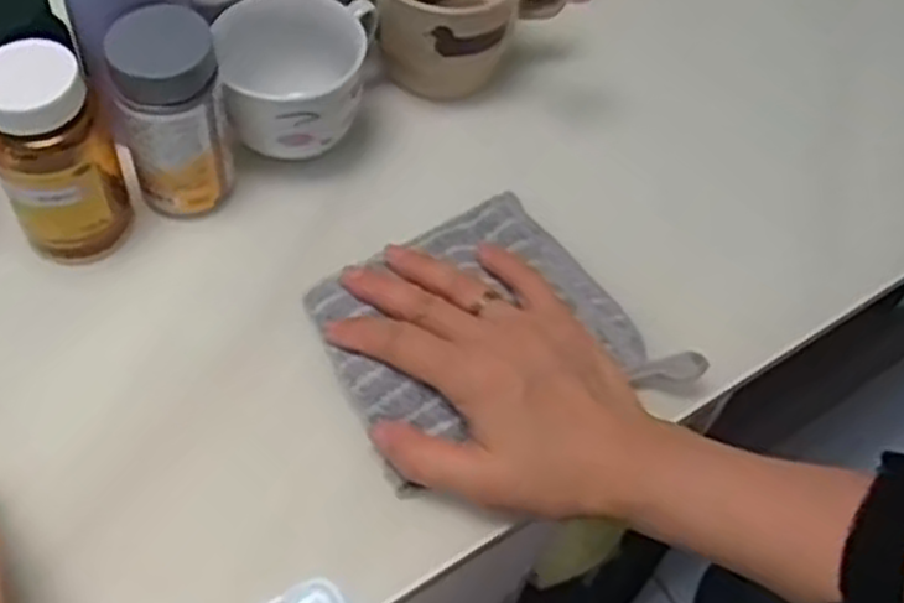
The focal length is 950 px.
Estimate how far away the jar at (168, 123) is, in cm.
48.3
